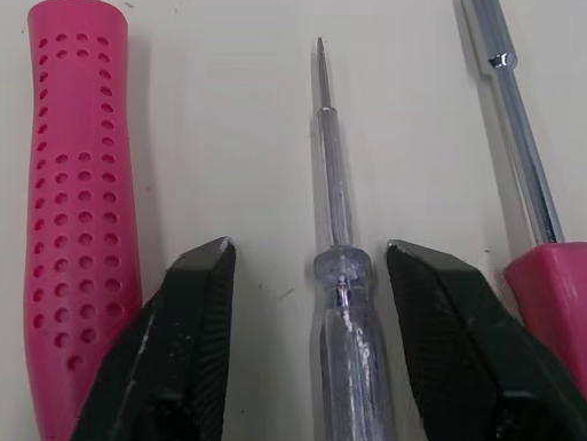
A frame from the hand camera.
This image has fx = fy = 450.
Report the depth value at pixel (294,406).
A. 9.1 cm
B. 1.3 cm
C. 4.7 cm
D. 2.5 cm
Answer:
A. 9.1 cm
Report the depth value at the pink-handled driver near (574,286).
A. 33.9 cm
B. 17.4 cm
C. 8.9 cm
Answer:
C. 8.9 cm
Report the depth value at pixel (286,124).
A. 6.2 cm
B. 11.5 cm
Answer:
B. 11.5 cm
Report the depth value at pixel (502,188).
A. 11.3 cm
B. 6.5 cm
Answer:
A. 11.3 cm
